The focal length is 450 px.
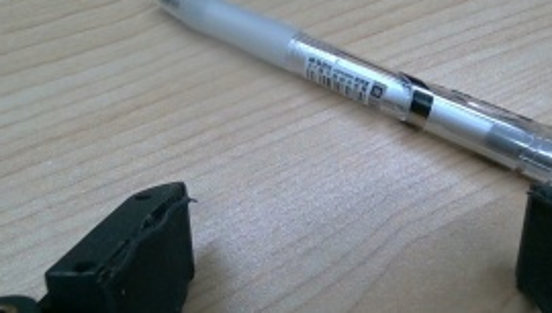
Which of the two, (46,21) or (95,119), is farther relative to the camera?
(46,21)

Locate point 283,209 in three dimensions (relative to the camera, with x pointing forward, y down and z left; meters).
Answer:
(0.113, 0.014, -0.002)

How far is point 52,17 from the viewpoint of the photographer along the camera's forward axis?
0.156 meters

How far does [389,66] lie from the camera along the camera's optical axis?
0.136 m

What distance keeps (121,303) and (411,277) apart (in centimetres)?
6.6

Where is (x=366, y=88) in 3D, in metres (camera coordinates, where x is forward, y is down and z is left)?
(0.123, -0.019, -0.025)

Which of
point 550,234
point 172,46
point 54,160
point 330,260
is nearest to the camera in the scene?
point 550,234

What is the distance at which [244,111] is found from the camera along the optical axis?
130 mm

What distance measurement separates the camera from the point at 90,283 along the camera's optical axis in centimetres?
6.2

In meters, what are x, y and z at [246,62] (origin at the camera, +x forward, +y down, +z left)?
(0.140, -0.029, 0.009)

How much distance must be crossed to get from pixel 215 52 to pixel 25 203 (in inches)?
2.70

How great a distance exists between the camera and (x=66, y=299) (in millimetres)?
63

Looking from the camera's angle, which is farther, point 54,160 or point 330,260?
point 54,160

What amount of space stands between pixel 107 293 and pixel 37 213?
0.219ft

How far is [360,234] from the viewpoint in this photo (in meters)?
0.108

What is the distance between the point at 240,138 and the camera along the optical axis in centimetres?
12.6

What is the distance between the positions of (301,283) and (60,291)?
55 millimetres

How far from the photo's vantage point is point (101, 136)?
0.129 meters

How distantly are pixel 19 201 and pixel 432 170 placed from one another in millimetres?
109

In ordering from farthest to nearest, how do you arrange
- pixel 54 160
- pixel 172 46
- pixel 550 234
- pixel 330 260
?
pixel 172 46, pixel 54 160, pixel 330 260, pixel 550 234

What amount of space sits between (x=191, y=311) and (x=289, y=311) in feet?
0.074

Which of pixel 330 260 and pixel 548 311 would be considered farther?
pixel 330 260

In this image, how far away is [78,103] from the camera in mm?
136
